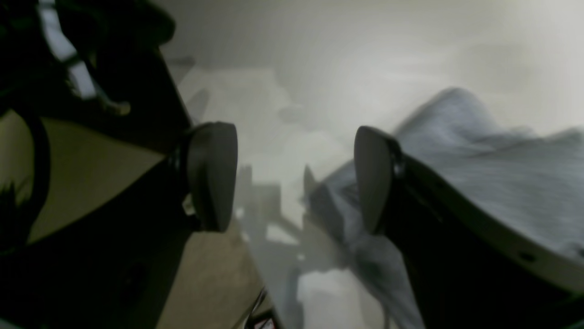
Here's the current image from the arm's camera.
Of pixel x=233, y=71 and pixel x=548, y=168, which is a longer way from the camera? -> Pixel x=233, y=71 is further away.
Would you say pixel x=343, y=193 or pixel x=257, y=60 is farther from the camera? -> Pixel x=257, y=60 lies farther out.
If I'm looking through this camera, how far away is pixel x=550, y=127 in millimeters? -> It's 213 mm away.
Estimate the distance from the camera to pixel x=413, y=60. (Unit: millimeters) -> Its depth is about 252 mm.
Distance of pixel x=339, y=184 from the lens in millimeters? -> The depth is 242 mm.
Measure the straight-line distance from pixel x=550, y=127 to pixel x=548, y=168. (Unit: millimeters) -> I'd say 37 mm.
